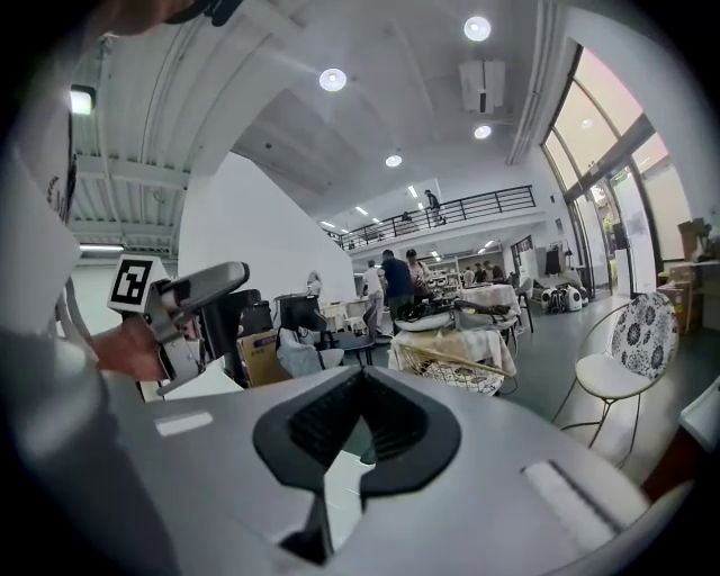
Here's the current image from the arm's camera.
distance camera the spot at pixel <212, 251> -> 1.67 m
depth of the spot at pixel <281, 221> -> 2.94 m
Depth of the spot at pixel <255, 357> from the viewer? -> 1.42 m
Quick one: depth of the spot at pixel <243, 203>? -> 2.21 m
So how far away from us is the spot at pixel <477, 235> in this picture? -> 5.10 m
How far away does the spot at pixel <234, 249> sit from the point where this was shot? -> 2.01 m
distance camera the spot at pixel <307, 326> -> 2.32 m
